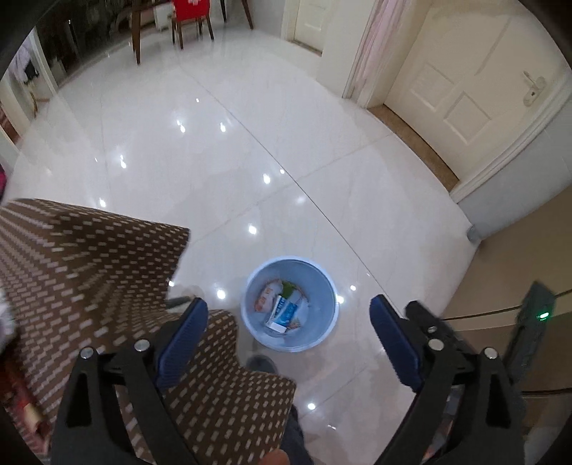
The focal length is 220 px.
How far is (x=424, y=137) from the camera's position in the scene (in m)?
1.26

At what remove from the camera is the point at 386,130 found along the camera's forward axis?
1.24 m

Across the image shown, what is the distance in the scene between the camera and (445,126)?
105.0 cm

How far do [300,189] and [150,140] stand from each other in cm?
93.0

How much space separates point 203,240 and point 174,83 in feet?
4.56

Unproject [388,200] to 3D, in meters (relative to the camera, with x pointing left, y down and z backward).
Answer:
(-0.509, -0.202, -1.032)

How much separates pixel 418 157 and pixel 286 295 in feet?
4.00

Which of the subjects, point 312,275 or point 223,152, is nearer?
point 312,275

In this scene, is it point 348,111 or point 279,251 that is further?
point 348,111

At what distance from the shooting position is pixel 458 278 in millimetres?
936

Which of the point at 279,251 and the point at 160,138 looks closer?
the point at 279,251

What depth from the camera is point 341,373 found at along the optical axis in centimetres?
73.7

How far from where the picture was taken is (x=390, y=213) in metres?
1.01

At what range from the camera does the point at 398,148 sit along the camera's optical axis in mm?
1192

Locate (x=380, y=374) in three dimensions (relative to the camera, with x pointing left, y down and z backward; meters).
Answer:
(-0.387, 0.557, -0.743)

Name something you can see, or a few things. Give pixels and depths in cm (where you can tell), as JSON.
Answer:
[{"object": "cream door", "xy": [460, 96]}, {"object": "brown dotted cloth", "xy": [89, 271]}, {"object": "light blue bin", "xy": [323, 286], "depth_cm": 61.7}]

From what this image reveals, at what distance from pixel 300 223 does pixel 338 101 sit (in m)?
1.01

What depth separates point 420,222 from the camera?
3.335ft
